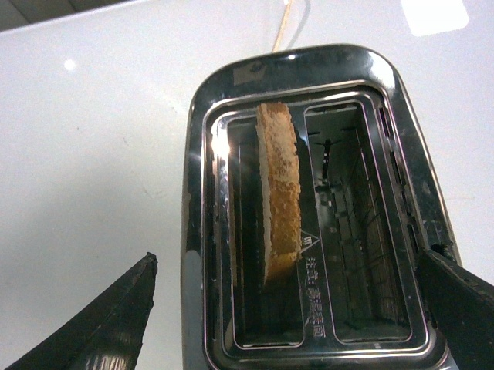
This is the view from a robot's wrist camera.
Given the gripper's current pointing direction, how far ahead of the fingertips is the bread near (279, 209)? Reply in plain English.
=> For the fingertips to be even with the bread near (279, 209), the arm must advance 0.048 m.
